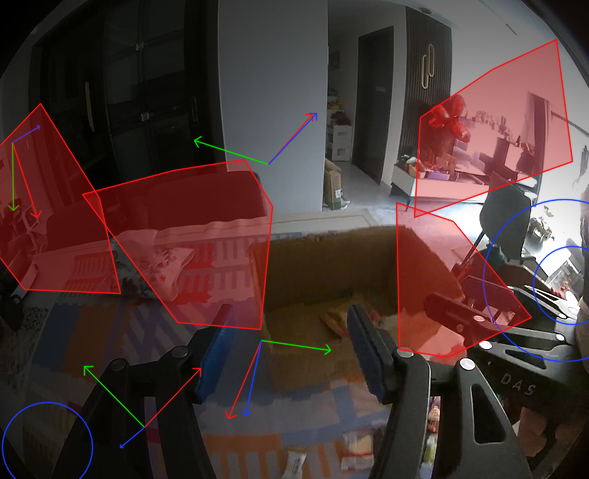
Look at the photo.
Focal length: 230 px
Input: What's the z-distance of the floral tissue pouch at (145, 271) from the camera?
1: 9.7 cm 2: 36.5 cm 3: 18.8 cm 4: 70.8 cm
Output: 2
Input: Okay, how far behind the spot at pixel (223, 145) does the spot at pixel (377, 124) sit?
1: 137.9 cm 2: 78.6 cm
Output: 1
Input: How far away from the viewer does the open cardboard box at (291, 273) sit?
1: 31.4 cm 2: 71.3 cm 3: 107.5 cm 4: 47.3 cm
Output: 1
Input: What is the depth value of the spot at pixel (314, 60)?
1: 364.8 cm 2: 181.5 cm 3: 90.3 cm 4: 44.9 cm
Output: 3
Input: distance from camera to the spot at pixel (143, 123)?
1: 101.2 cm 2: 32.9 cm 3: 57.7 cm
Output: 1
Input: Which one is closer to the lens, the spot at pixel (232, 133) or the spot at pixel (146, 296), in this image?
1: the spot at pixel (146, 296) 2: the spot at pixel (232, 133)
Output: 1
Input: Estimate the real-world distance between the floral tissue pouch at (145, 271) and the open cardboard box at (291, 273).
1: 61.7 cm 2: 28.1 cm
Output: 2
